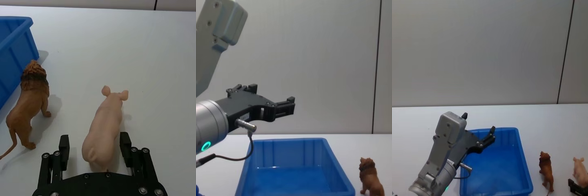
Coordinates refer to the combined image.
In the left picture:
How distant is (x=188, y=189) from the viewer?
0.160 m

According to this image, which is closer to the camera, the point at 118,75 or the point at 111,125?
the point at 111,125

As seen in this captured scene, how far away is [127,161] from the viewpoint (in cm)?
14.7

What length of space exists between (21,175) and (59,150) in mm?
63

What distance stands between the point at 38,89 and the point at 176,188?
0.180 metres

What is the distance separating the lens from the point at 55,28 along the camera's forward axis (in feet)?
1.285

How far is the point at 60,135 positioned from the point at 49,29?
29.2cm

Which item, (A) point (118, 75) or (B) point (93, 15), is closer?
(A) point (118, 75)

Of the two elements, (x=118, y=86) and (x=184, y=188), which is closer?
(x=184, y=188)

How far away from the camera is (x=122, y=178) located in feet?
0.360

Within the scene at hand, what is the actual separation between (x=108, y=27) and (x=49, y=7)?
0.226 metres

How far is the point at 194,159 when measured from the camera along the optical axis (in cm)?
17.9

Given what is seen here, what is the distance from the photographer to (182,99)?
23.2cm

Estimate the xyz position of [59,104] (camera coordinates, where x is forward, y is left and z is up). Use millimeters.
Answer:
(236, 57, -9)

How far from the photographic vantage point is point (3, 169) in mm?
175

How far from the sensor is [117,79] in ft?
0.869

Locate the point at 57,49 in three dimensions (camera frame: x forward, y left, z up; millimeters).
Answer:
(331, 84, 102)
